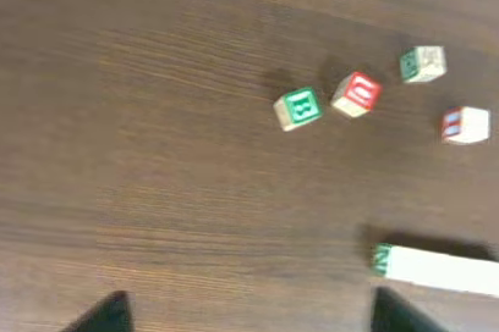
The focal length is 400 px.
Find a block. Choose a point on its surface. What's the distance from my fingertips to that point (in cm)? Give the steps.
Where the fingertips would meet: at (249, 311), depth ≈ 9.5 cm
Block: at (357, 92), depth ≈ 38.5 cm
Ahead = object depth − fingertip depth = 38.5 − 9.5 = 29.0 cm
Right of the fingertips ≈ 10.2 cm
Down from the fingertips ≈ -11.0 cm
Distance = √(ahead² + right² + down²) = √(29.0² + 10.2² + (-11.0)²) = 32.7 cm
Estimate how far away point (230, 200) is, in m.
0.380
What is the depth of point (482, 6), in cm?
46.6
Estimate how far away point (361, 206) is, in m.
0.407
